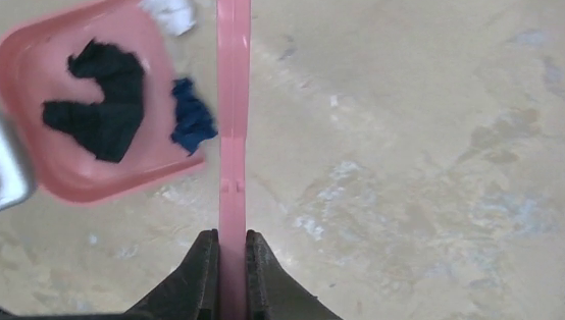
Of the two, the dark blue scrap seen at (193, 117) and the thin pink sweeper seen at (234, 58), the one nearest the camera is the thin pink sweeper.
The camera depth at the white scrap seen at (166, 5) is 33 centimeters.
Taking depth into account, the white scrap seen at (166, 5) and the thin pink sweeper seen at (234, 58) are 23 centimeters apart.
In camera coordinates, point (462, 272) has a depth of 42 centimeters.
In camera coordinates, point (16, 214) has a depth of 35 centimeters.
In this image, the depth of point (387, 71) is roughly 37 centimeters.
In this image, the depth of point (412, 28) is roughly 36 centimeters.
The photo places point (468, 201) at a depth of 40 centimeters.
